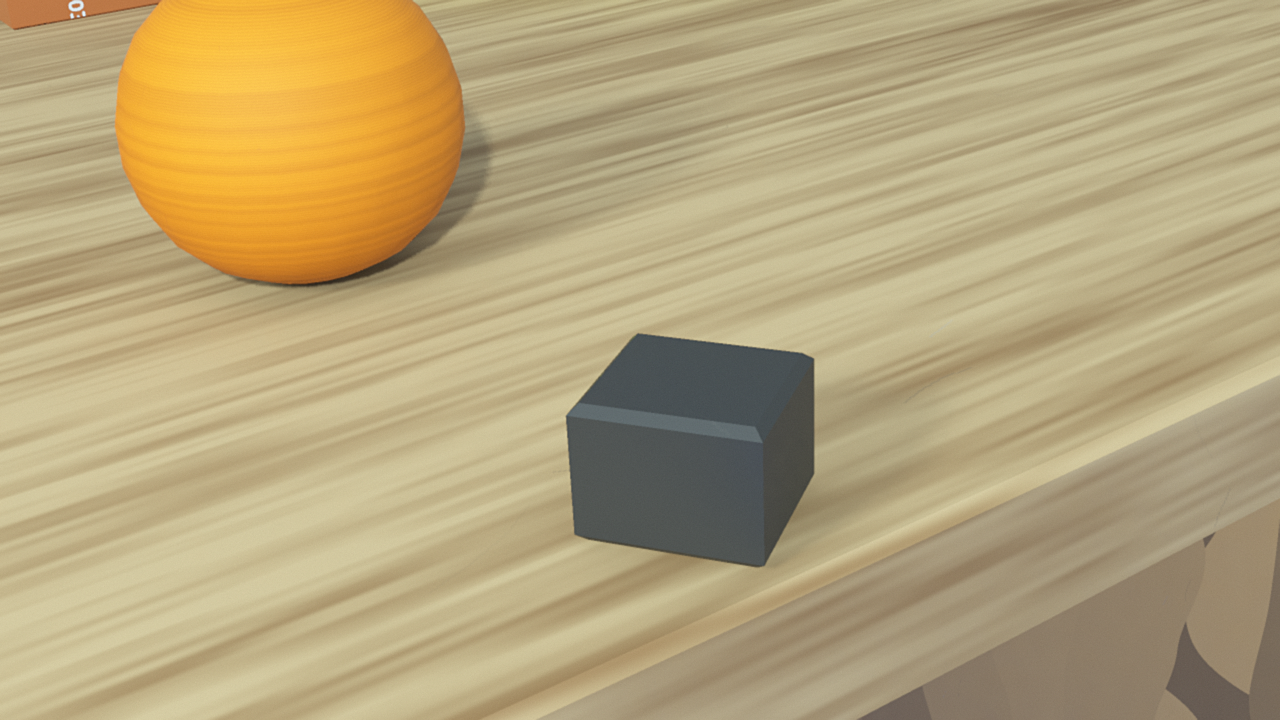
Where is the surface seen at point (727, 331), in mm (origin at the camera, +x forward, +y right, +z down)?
(297, 16, -5)

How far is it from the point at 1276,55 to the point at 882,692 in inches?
10.38

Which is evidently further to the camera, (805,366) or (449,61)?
(449,61)

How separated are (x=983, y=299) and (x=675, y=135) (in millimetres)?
115

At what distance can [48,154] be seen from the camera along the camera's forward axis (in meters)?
0.405

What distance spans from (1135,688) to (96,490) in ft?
2.408

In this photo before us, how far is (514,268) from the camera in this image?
327mm

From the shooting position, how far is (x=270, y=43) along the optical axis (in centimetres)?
28.9

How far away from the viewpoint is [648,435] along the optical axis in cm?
22.3

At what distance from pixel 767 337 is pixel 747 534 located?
0.075 metres

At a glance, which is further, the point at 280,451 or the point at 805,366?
the point at 280,451

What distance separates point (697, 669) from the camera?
0.715ft

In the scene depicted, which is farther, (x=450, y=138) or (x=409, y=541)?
(x=450, y=138)

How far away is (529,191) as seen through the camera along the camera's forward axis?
0.366 m

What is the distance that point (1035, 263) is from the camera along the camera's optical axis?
31.8 centimetres

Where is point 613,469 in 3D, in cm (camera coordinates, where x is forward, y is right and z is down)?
(22.8, -0.4, 1.5)

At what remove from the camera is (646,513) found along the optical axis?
0.752ft
